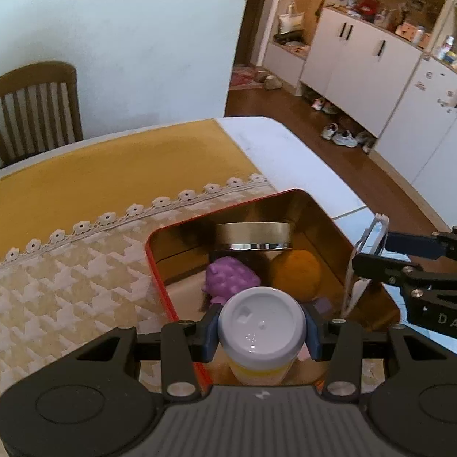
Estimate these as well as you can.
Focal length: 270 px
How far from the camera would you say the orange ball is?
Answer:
24.4 cm
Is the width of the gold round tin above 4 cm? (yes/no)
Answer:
No
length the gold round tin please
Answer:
6.9 cm
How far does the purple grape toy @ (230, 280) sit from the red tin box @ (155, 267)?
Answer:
6.3 cm
